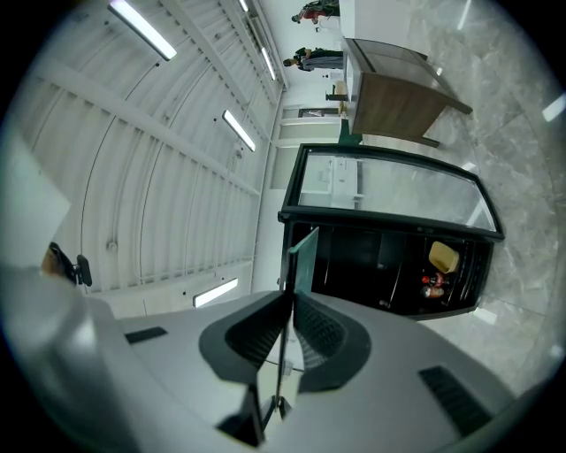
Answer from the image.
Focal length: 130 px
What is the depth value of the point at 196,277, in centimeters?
The camera is 186 centimeters from the point at 196,277.
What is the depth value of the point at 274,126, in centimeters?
The camera is 401 centimeters from the point at 274,126.
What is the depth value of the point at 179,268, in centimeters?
The camera is 166 centimeters from the point at 179,268.
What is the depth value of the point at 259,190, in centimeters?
The camera is 371 centimeters from the point at 259,190.
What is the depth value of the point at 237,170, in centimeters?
The camera is 281 centimeters from the point at 237,170.
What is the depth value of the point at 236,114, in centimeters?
The camera is 236 centimeters from the point at 236,114.
